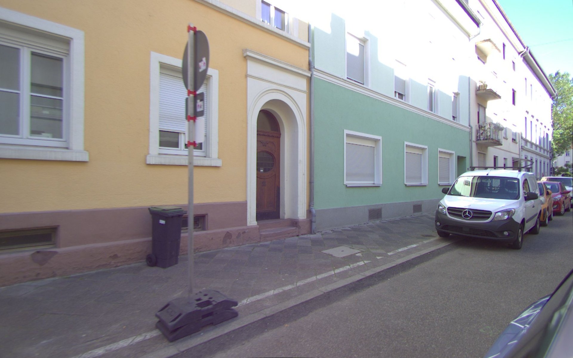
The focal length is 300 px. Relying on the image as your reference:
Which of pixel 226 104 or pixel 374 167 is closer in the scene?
pixel 226 104

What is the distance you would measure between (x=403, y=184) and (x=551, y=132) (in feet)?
130

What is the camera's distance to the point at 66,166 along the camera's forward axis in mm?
4432

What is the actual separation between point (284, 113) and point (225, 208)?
10.1 ft

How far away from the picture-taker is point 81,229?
4480mm

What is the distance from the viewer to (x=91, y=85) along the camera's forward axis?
465cm

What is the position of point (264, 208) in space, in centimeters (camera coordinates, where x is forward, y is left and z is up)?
(755, 46, -81)

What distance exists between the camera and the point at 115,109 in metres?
4.88

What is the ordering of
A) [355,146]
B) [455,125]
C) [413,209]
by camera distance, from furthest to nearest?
[455,125]
[413,209]
[355,146]

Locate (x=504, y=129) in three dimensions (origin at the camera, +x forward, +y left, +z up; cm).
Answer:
(2188, -1640, 330)

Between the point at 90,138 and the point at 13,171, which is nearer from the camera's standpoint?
the point at 13,171

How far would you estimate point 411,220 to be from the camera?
10.2 meters

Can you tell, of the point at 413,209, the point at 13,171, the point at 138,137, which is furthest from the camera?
the point at 413,209

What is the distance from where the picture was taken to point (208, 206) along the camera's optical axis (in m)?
5.87

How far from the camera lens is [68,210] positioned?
14.3 ft

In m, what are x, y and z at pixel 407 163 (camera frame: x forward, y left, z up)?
(11.98, -5.05, 0.48)

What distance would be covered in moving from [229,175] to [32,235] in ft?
10.9

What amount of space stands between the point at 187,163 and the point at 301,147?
3162 mm

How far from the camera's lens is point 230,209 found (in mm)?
6212

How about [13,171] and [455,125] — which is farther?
[455,125]

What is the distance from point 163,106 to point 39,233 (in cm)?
272

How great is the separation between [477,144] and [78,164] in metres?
19.7

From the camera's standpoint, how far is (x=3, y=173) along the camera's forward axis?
13.0 feet
